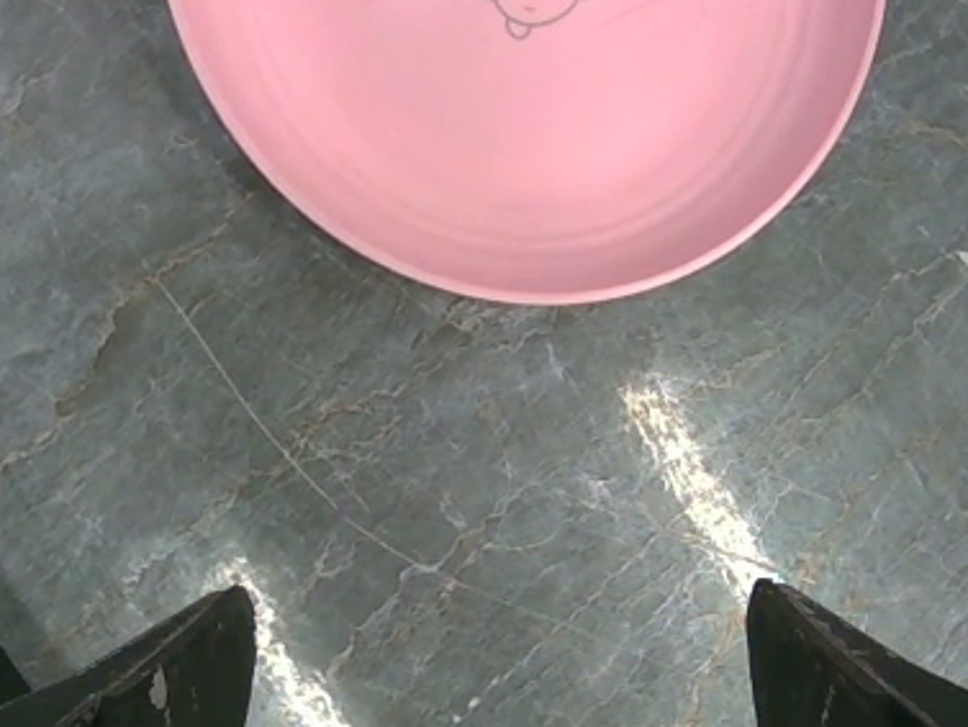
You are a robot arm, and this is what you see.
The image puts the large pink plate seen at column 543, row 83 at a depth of 11 inches.
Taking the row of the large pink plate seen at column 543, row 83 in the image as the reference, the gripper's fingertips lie below it.
